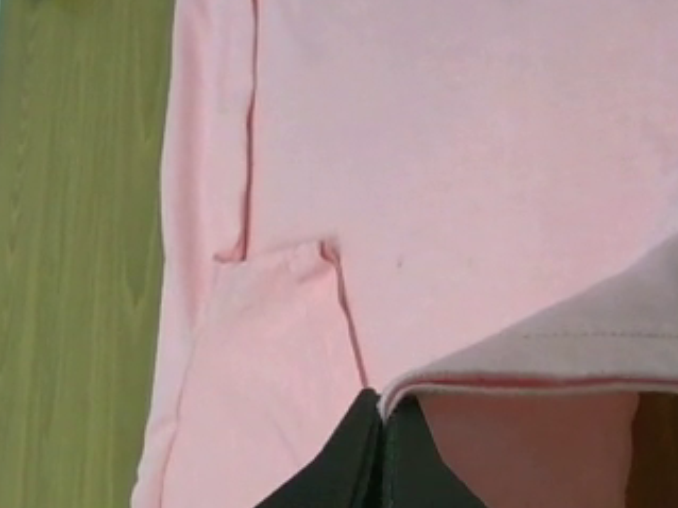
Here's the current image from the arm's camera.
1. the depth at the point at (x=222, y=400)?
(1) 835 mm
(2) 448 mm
2
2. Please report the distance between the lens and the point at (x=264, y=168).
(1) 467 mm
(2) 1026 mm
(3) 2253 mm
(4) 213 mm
1
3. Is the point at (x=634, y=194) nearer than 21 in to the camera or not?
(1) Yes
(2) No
1
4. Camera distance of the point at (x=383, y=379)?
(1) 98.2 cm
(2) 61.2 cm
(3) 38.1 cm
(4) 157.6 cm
3
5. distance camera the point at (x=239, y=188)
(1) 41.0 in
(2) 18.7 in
2
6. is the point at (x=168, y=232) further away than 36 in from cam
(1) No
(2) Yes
1
